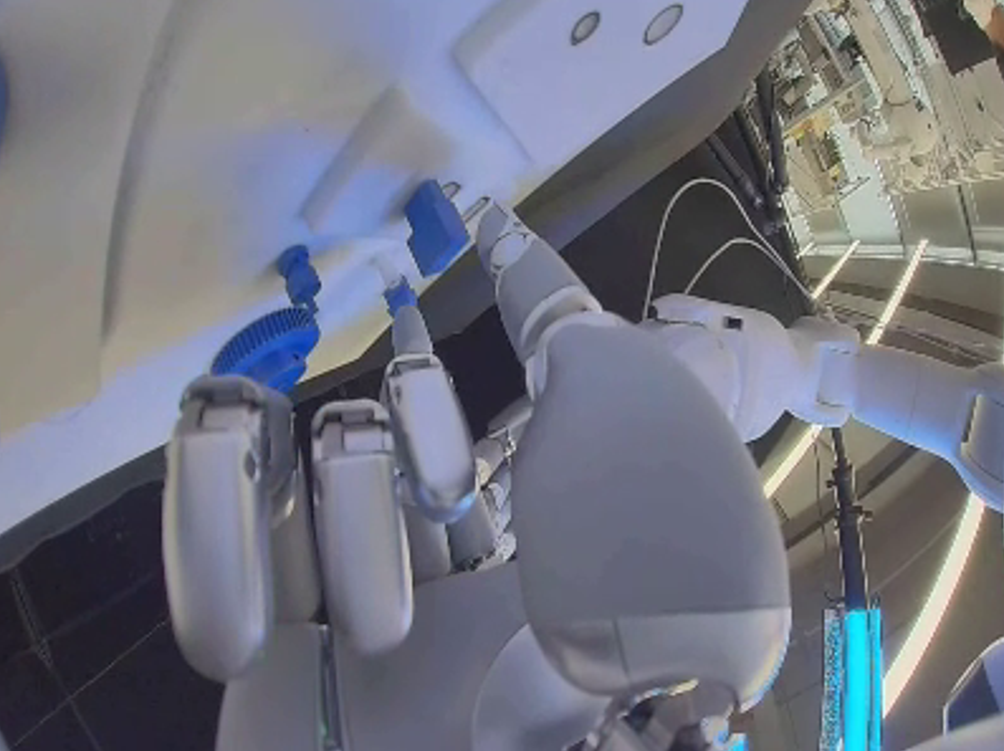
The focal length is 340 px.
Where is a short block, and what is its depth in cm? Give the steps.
Position in the image: (433, 226)
Endpoints: (415, 193), (452, 267)
Size in the image = √((452 - 415)² + (267 - 193)²) = 83 px
Physical size ≈ 3.1 cm
Distance from the camera = focal length · physical size / size in the image = 340 · 3.1 / 83 = 12.7 cm
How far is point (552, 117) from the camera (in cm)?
14.6
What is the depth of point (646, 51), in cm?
13.1
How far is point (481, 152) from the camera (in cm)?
14.3
